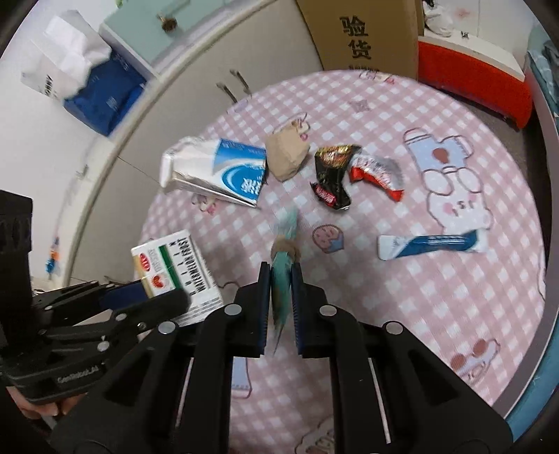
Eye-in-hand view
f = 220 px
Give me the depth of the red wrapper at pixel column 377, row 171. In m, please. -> That's 0.186 metres.
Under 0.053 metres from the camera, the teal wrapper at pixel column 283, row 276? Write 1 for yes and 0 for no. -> 0
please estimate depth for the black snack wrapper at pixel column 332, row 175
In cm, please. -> The depth is 19.4 centimetres.
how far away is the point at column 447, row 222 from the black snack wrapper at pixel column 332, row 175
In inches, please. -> I'd say 4.7 inches.
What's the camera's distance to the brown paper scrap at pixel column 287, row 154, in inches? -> The depth is 8.9 inches.
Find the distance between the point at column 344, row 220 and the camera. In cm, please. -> 19.9 centimetres or so.
